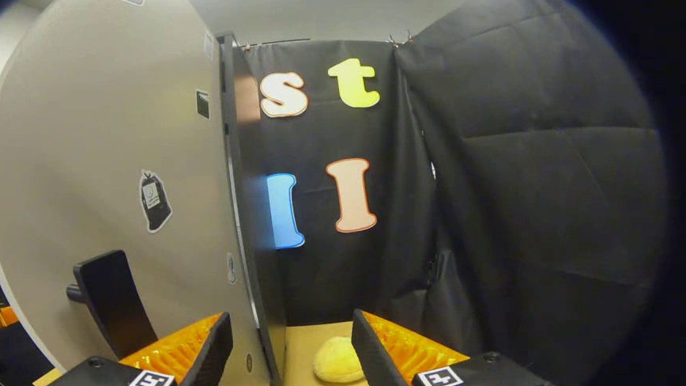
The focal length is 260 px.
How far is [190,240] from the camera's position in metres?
0.21

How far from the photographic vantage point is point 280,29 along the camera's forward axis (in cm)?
95.9

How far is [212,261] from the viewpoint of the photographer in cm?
25.9

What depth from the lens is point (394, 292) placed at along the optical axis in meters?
0.99

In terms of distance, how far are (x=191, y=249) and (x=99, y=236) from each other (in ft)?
0.41

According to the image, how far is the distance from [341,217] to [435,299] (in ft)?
1.74

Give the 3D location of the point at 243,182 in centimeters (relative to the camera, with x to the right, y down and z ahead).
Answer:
(-14.5, -1.9, 35.0)

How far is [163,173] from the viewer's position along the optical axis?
0.18 m

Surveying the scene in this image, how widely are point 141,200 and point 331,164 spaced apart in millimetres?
830

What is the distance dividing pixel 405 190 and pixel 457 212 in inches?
9.85

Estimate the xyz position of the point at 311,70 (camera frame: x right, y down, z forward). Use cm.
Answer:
(-10.4, -59.5, 95.8)

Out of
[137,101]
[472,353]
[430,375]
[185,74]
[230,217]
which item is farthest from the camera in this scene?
[472,353]

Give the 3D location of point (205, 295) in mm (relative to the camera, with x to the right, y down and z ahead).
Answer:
(-148, 129, 225)

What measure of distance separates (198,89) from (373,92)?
0.89 metres

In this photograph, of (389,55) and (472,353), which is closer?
(472,353)

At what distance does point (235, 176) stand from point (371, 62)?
98.9cm

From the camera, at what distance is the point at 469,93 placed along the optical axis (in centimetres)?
68.7

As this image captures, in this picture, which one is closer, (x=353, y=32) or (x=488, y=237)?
(x=488, y=237)

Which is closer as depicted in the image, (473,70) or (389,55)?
(473,70)

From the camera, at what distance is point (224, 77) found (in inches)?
12.89

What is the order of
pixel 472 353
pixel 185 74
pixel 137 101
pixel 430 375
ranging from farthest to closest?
pixel 472 353 > pixel 185 74 > pixel 137 101 > pixel 430 375

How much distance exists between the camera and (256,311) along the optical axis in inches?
14.51

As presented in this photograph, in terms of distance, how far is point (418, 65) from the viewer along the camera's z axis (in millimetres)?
894
